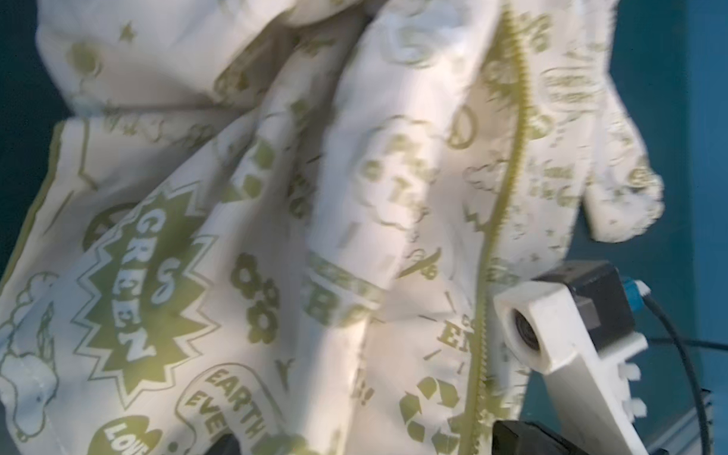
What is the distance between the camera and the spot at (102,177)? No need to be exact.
Maybe 15cm.
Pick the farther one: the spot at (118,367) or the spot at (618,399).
The spot at (618,399) is further away.
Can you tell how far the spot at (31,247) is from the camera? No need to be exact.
About 15cm from the camera.
